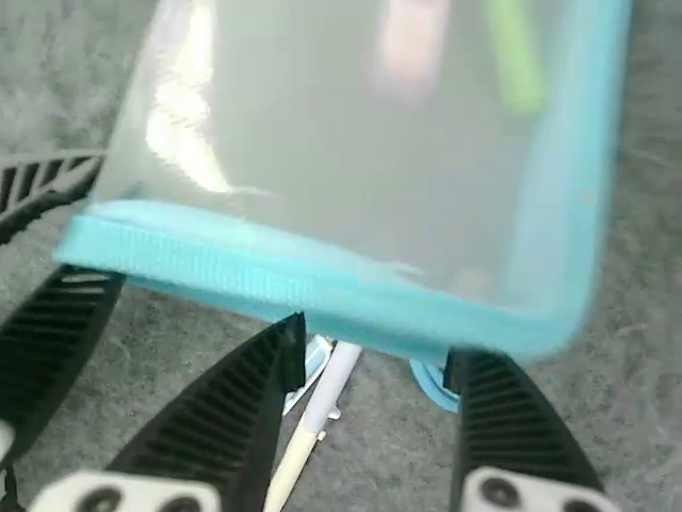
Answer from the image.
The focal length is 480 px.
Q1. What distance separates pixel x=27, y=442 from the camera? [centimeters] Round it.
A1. 10

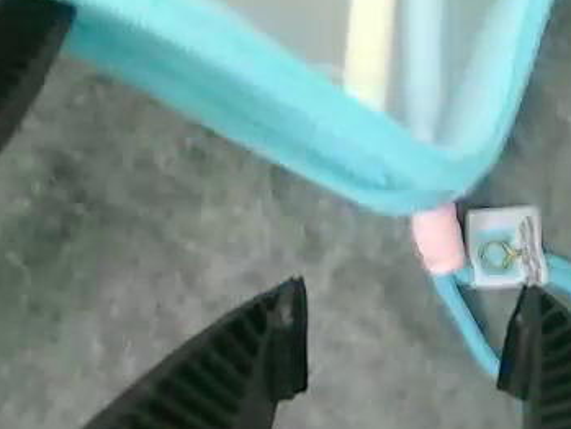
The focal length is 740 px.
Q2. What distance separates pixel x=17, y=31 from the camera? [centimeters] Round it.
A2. 16

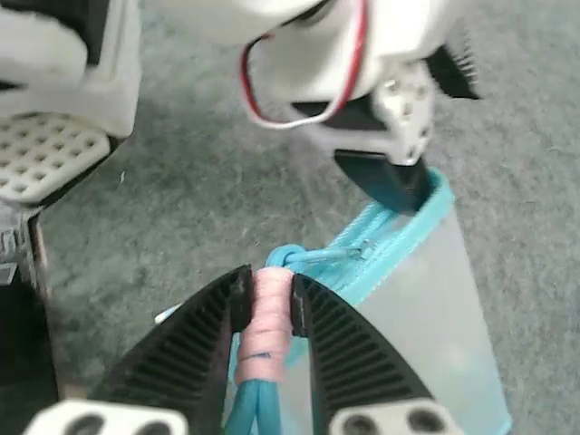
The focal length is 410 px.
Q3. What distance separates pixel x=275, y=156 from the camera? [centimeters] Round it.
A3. 27

